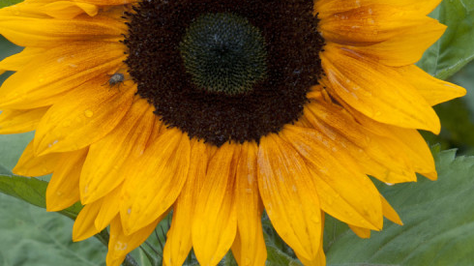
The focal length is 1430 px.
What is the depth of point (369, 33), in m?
0.47
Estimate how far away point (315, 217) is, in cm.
46.7
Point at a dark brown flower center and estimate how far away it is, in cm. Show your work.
Position in the image: (224, 47)
Opposite edges: (126, 18), (319, 76)
Span in pixels = √((319 - 126)² + (76 - 18)²) = 202 px
Real span ≈ 7.1 cm
Depth = focal length · real span / span in pixels = 1430 · 7.1 / 202 = 50.3 cm
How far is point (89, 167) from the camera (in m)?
0.48
